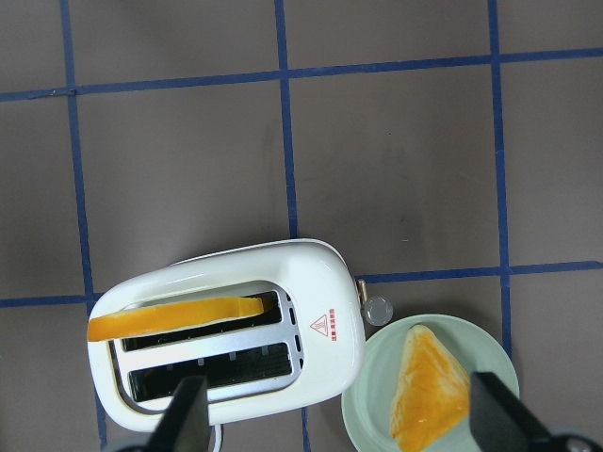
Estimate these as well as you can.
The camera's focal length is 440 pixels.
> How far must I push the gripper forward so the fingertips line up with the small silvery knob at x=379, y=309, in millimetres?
196 millimetres in the pointing direction.
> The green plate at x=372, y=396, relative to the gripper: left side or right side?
My answer: right.
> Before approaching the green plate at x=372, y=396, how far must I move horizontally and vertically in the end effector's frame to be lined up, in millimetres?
The in-plane displacement from the gripper axis to the green plate at x=372, y=396 amounts to 68 millimetres to the right and 176 millimetres down.
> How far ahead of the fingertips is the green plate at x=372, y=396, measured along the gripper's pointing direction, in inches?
It's 13.4 inches.
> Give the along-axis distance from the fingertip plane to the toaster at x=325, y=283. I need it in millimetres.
The toaster at x=325, y=283: 184 millimetres.
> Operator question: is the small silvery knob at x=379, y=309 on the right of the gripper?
yes
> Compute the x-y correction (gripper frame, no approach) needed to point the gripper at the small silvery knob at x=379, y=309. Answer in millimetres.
The gripper should go 49 millimetres to the right and 28 millimetres down.
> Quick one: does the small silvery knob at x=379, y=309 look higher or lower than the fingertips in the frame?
The small silvery knob at x=379, y=309 is higher in the frame.
